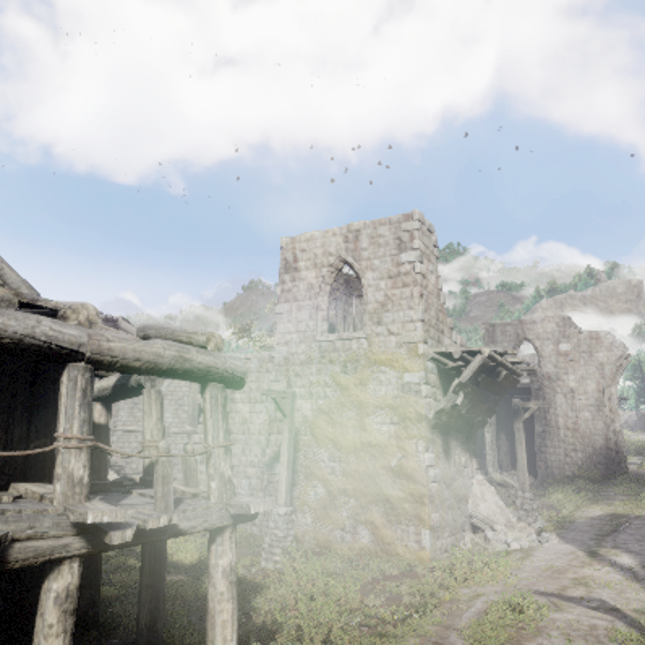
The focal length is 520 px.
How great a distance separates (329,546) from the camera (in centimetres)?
1770

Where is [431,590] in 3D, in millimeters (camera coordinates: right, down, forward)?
(2612, 6421, 13644)

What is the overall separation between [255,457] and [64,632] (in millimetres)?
15288

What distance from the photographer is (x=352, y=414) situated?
18272mm

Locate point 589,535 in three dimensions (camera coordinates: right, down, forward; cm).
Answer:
(930, 733, 1972)

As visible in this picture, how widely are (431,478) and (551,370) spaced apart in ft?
80.9

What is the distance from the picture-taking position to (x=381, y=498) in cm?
1715

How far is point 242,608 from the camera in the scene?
43.1ft

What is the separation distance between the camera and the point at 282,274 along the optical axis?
21.1 metres

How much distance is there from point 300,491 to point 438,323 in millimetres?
7656

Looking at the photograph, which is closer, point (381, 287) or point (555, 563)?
point (555, 563)

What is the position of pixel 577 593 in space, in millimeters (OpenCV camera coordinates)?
(5994, 6316, 13448)

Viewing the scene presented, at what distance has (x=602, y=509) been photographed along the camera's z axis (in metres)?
24.7

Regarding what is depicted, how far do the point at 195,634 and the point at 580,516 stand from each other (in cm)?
1854

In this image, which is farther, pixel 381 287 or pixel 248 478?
pixel 248 478

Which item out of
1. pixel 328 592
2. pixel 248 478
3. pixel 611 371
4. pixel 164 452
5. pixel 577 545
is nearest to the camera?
pixel 164 452

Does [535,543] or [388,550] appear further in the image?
[535,543]

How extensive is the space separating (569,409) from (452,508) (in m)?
22.3

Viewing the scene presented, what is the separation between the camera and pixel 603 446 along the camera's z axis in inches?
1410

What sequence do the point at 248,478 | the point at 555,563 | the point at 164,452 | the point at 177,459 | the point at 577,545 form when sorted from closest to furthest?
the point at 164,452 < the point at 555,563 < the point at 577,545 < the point at 248,478 < the point at 177,459

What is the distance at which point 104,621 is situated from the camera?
1130 centimetres

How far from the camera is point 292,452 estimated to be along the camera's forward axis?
17466mm

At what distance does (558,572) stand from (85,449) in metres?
13.5
